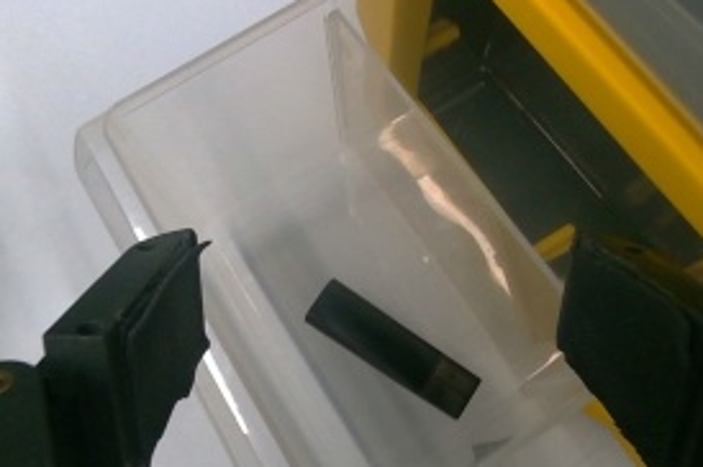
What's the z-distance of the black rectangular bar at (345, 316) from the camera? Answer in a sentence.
The black rectangular bar at (345, 316) sits 19.0 cm from the camera.
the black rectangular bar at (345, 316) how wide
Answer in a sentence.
The breadth of the black rectangular bar at (345, 316) is about 1.6 cm.
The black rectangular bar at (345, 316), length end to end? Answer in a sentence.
Based on the photo, the length of the black rectangular bar at (345, 316) is estimated at 6.0 cm.
